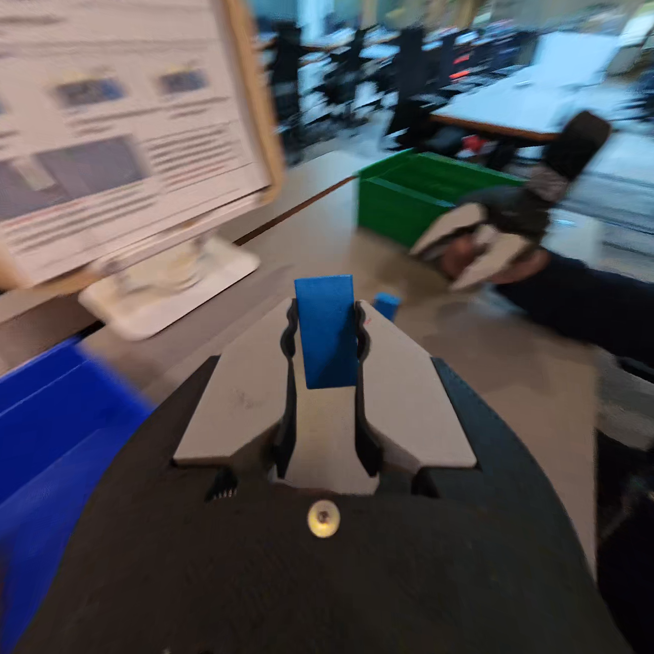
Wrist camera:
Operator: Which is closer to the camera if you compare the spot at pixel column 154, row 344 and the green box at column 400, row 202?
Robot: the spot at pixel column 154, row 344
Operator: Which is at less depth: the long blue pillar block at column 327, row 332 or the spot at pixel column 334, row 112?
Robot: the long blue pillar block at column 327, row 332
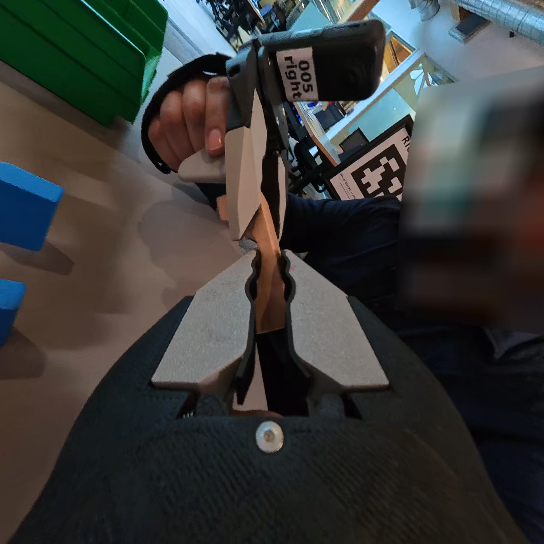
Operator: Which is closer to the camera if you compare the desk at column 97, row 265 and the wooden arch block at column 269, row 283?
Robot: the wooden arch block
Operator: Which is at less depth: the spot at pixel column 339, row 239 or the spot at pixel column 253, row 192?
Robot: the spot at pixel column 253, row 192
